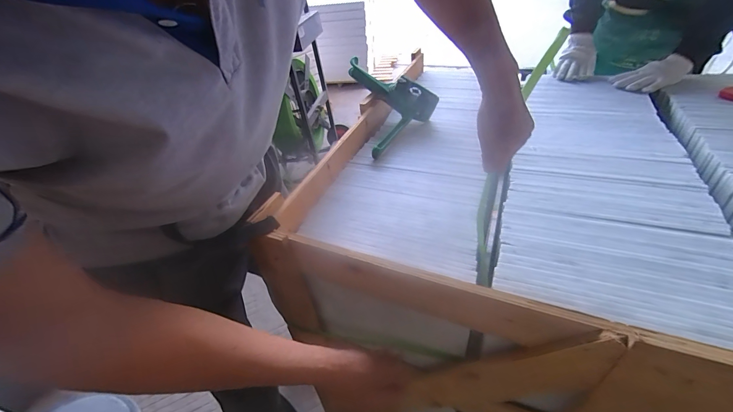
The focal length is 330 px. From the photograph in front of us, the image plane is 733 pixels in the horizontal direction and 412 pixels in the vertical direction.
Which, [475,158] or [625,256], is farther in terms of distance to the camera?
[475,158]

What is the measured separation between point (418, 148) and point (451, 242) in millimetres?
322

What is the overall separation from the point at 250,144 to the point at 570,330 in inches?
15.48

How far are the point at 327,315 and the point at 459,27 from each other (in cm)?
50.6

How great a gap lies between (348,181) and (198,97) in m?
0.480

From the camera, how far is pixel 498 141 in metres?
0.470

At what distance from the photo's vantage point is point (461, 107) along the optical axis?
94.6cm

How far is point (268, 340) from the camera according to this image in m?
0.361

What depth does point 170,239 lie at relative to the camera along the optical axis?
437mm

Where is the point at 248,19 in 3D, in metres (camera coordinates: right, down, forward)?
(-0.090, -0.143, 0.252)

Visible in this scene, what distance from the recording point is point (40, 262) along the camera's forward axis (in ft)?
0.746

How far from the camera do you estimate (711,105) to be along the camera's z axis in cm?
79.5

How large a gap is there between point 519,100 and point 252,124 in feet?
1.222

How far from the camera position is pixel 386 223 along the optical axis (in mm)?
582

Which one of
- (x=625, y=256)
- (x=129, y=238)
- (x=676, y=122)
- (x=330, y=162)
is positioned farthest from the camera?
(x=676, y=122)

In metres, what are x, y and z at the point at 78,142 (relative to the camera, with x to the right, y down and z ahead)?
(-0.184, -0.041, 0.210)

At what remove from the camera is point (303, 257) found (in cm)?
49.7

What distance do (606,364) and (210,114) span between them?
454mm

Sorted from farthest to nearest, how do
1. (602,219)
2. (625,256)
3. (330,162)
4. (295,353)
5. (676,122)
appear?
(676,122), (330,162), (602,219), (625,256), (295,353)

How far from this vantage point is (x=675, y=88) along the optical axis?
89.4cm

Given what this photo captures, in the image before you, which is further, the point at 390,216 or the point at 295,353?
the point at 390,216

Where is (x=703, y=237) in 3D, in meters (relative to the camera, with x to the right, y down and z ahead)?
(0.500, 0.046, 0.488)

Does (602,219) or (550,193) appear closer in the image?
(602,219)
